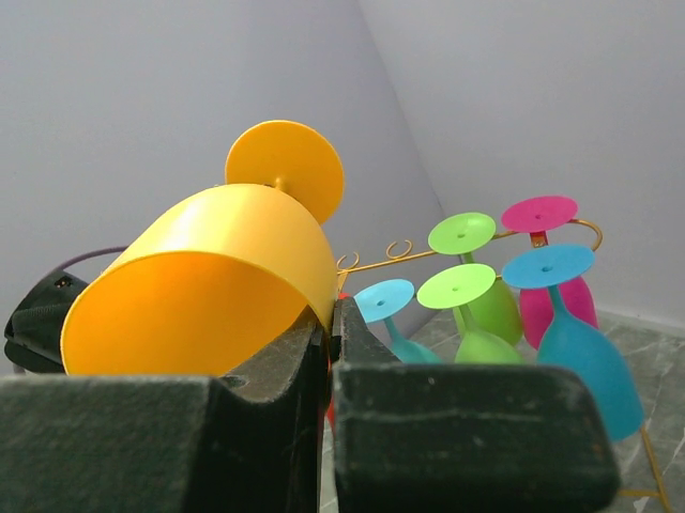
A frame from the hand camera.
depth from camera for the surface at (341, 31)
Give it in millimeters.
around 795mm
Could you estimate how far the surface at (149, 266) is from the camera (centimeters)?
around 15.1cm
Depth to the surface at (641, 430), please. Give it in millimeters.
around 540mm
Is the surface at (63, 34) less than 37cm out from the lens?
nope
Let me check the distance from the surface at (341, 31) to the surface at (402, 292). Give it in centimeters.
around 59.6cm
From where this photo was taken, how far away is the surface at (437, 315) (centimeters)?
around 95.6cm
